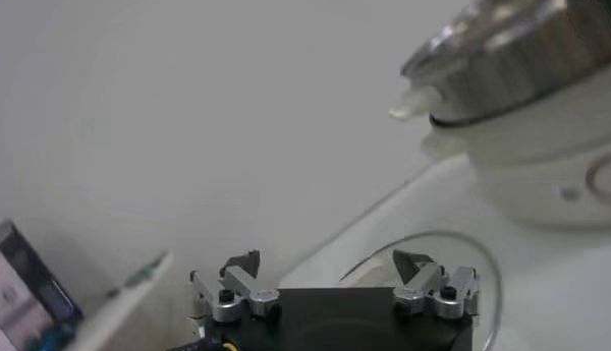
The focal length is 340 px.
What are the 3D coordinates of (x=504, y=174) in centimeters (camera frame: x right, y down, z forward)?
(20.2, -0.1, 33.5)

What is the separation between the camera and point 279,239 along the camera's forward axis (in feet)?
2.433

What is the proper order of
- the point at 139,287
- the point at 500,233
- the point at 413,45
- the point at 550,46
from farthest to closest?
the point at 413,45 → the point at 139,287 → the point at 500,233 → the point at 550,46

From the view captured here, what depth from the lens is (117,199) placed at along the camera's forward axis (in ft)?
2.393

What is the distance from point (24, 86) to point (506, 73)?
84.3cm

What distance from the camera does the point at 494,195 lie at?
0.384 metres

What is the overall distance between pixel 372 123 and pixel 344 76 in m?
0.107

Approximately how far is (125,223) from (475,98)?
0.729 meters

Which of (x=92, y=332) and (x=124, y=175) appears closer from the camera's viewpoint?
(x=92, y=332)

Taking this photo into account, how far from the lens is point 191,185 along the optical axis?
71.7 centimetres

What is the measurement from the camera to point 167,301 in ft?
2.584

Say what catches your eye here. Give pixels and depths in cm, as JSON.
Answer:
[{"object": "cover", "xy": [459, 250], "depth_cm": 41.9}]

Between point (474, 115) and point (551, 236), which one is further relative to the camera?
point (551, 236)

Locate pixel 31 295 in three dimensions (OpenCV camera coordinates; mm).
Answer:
(-542, 237, 659)

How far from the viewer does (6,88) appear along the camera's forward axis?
679 millimetres

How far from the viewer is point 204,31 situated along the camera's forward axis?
25.25 inches

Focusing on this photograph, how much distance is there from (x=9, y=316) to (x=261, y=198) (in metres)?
0.523

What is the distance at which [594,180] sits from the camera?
272mm
